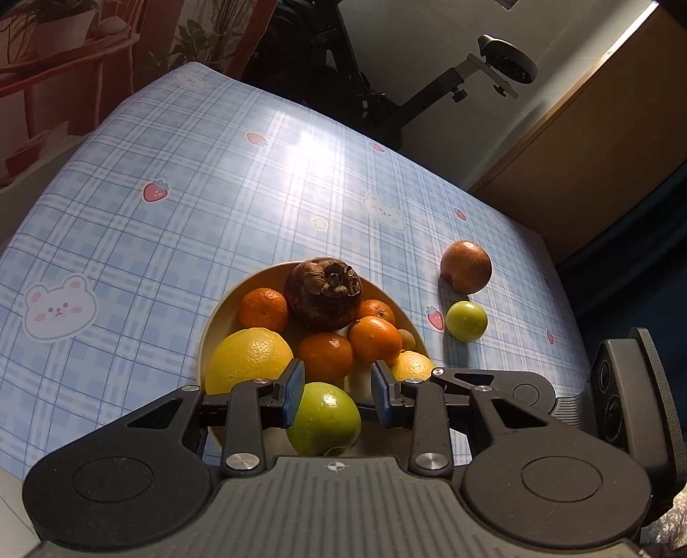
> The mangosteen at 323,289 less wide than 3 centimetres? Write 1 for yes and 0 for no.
0
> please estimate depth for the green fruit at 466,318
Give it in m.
0.322 metres
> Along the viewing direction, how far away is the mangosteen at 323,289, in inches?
8.6 inches
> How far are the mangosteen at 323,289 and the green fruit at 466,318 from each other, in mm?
182 millimetres
